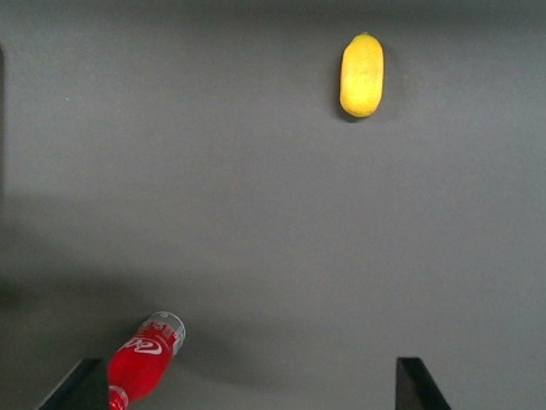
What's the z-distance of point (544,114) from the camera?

About 56.2 centimetres.

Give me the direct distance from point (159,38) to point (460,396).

Roughly 56.4 centimetres in a straight line.

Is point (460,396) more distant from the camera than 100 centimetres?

No

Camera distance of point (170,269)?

The depth is 59.5 centimetres.

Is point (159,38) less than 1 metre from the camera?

Yes

